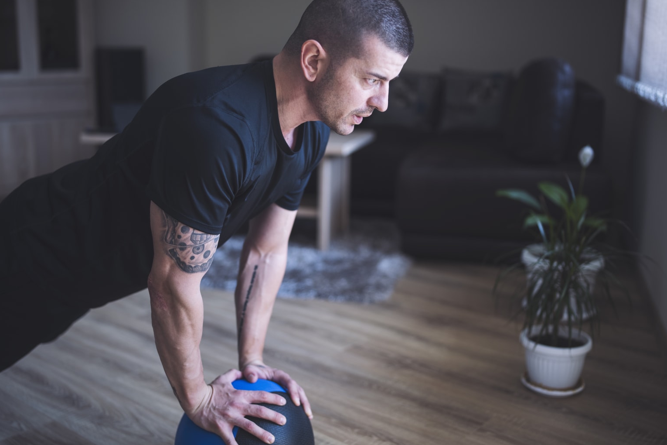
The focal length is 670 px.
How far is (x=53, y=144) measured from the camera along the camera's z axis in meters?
5.09

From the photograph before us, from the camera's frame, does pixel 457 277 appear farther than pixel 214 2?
No

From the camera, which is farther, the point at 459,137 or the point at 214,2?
the point at 214,2

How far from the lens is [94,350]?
2.40 m

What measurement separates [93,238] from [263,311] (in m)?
0.48

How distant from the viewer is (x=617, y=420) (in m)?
1.96

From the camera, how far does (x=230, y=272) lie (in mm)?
3224

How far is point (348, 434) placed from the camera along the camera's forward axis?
1.86m

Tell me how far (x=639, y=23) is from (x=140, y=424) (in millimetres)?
3157

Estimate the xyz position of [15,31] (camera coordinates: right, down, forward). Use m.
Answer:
(-2.26, -1.36, 4.75)

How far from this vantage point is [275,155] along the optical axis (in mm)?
1396

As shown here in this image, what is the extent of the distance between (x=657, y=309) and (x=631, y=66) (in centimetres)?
160

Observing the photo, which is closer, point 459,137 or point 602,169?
point 602,169

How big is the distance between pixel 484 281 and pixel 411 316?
2.04ft

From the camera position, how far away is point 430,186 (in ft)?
11.0

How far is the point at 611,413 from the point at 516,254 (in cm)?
138

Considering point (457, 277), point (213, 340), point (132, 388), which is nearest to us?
point (132, 388)

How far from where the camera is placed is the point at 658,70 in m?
2.75

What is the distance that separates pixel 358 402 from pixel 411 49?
3.76 ft

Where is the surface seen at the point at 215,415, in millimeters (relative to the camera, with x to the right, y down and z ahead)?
(-254, 413, 1429)

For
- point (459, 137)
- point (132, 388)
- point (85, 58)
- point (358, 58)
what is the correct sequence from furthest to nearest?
point (85, 58) → point (459, 137) → point (132, 388) → point (358, 58)

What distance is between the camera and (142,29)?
560 cm

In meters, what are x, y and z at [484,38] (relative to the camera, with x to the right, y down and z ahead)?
(1.11, -1.35, 4.90)
